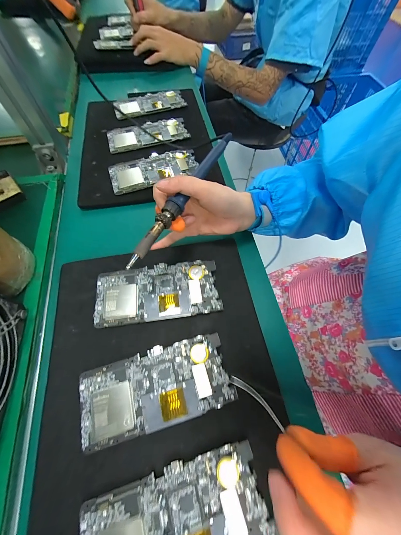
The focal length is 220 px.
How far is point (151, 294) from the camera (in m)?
0.273
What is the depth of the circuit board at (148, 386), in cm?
22.6
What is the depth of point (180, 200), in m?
0.248
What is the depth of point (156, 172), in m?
0.376
